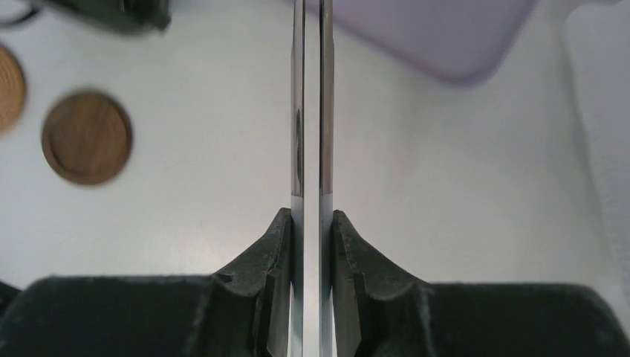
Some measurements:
### In this picture, the wooden coaster at (86,134) is left of the gripper or right?
Left.

### In this picture, the lilac tray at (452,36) is left of the gripper or right?
Right.

### How far is it, along the gripper's heading, from the fingertips to the lilac tray?
17.9 centimeters.

### Say the depth of the wooden coaster at (86,134).
30.0 centimeters.

